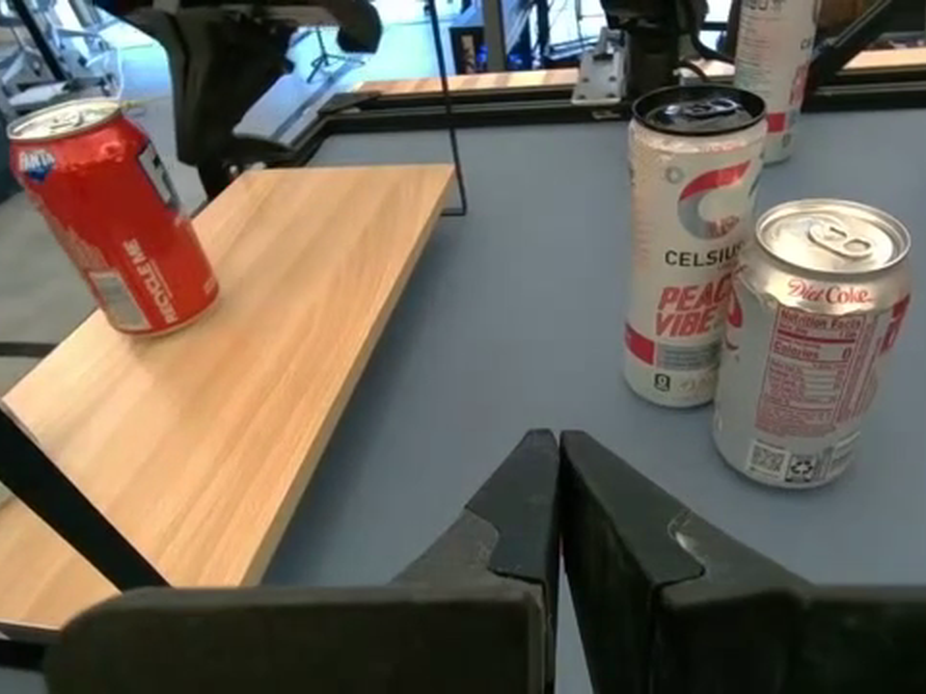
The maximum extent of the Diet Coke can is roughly 13.2 cm.
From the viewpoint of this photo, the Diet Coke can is 23.2 cm away.
